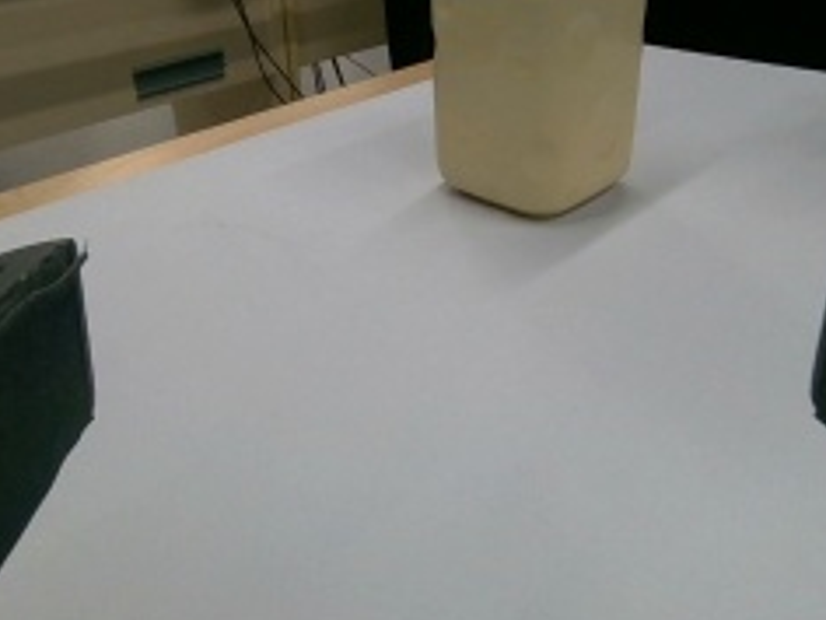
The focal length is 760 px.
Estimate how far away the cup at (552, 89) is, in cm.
35.7
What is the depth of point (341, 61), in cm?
181.1
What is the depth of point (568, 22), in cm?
31.7
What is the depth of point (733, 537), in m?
0.194
